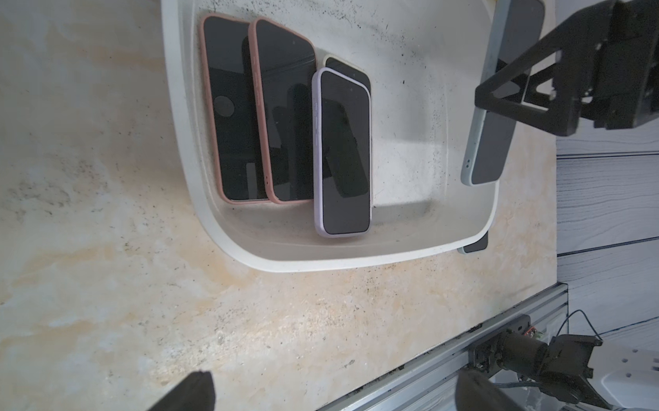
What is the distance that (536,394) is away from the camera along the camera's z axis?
54.0 cm

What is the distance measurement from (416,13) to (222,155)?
277 mm

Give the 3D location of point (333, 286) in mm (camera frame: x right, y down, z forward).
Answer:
(5, 89, 298)

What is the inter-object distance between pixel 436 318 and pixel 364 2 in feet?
1.31

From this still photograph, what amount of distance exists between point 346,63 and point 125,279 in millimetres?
286

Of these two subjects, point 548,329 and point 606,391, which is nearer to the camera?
point 606,391

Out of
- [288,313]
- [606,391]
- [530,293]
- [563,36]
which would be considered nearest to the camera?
[563,36]

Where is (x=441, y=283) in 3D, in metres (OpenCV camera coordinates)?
(0.171, 0.113, 0.397)

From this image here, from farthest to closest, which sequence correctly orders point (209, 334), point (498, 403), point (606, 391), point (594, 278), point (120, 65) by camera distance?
point (594, 278) > point (606, 391) > point (209, 334) > point (120, 65) > point (498, 403)

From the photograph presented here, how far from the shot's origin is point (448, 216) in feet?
1.16

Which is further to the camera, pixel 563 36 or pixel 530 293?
pixel 530 293

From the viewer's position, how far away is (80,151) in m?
0.19

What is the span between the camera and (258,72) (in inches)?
8.70

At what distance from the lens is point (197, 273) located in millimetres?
225

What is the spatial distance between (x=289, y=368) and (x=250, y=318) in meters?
0.07

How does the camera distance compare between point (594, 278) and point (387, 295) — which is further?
point (594, 278)

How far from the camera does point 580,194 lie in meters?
0.61

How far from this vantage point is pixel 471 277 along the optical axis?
0.44m

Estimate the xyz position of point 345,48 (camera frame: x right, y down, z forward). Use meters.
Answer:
(0.018, -0.161, 0.306)

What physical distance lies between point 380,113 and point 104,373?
1.162 feet

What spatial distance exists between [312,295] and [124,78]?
0.797ft

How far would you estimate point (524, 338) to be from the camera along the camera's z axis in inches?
17.41

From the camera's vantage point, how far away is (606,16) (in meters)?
0.15
